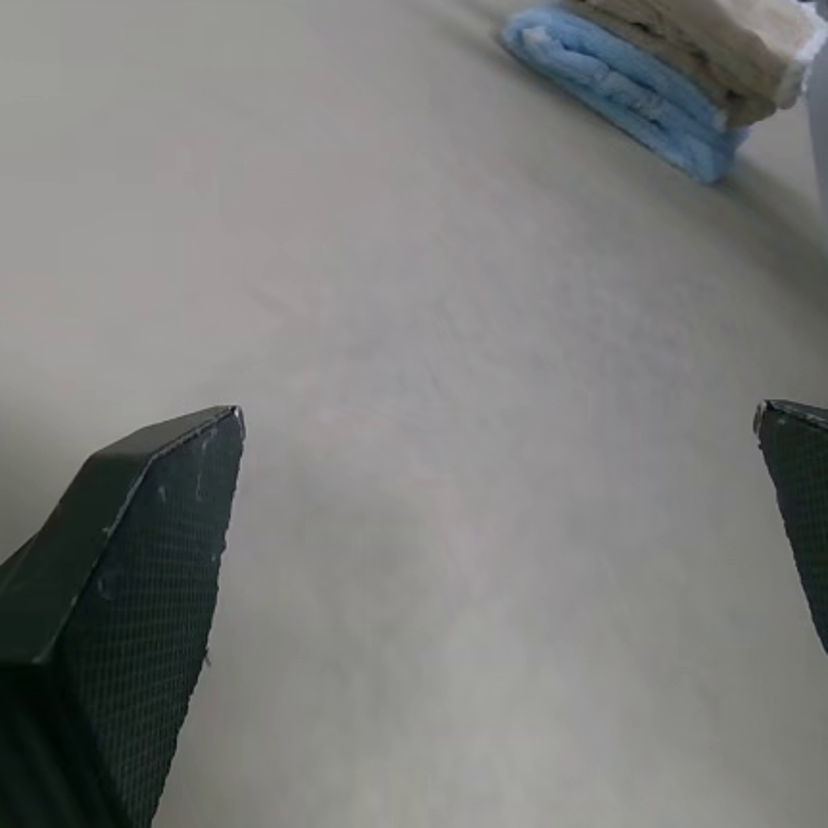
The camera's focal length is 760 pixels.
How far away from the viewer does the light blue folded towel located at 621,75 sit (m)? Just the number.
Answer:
0.425
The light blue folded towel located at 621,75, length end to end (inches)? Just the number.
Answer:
5.9
